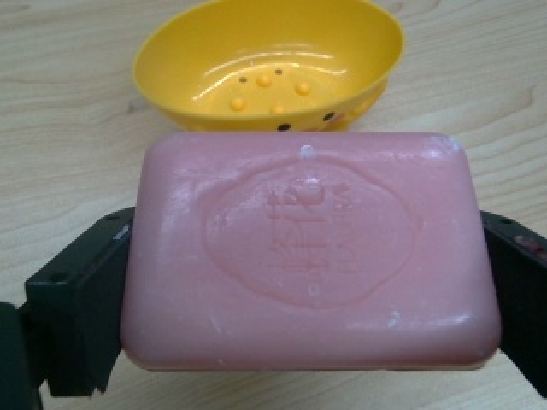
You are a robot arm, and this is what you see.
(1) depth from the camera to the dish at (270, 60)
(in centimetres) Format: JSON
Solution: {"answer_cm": 20.8}
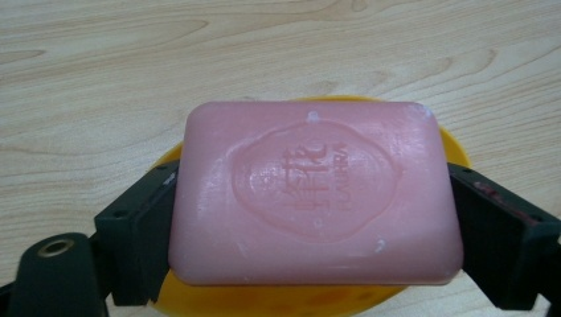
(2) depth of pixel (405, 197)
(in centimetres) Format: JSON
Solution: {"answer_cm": 7.6}
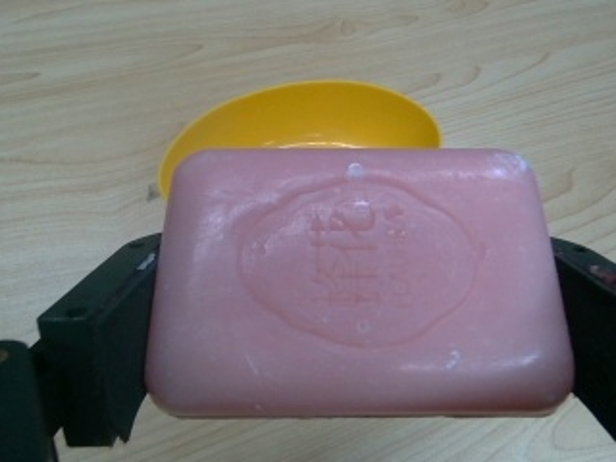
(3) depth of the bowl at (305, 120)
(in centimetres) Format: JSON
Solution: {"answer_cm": 21.2}
